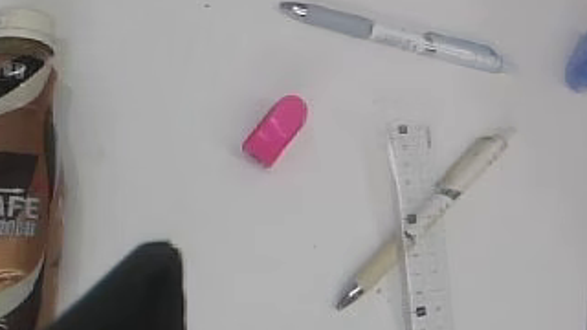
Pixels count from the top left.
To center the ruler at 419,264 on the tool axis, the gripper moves 2.0 cm to the right and 20.8 cm down.
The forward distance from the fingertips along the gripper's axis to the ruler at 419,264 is 32.3 cm.
